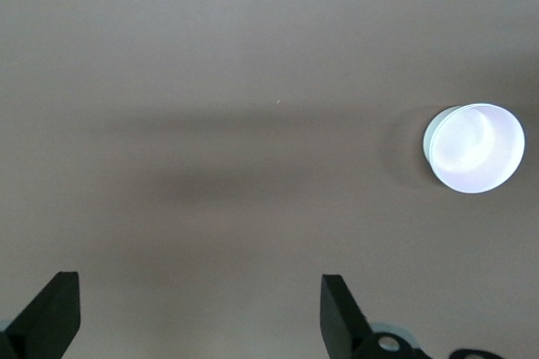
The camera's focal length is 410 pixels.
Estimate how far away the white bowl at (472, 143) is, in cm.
54.0
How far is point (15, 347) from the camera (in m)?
0.11
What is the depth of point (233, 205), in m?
0.58
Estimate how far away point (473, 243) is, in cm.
59.6
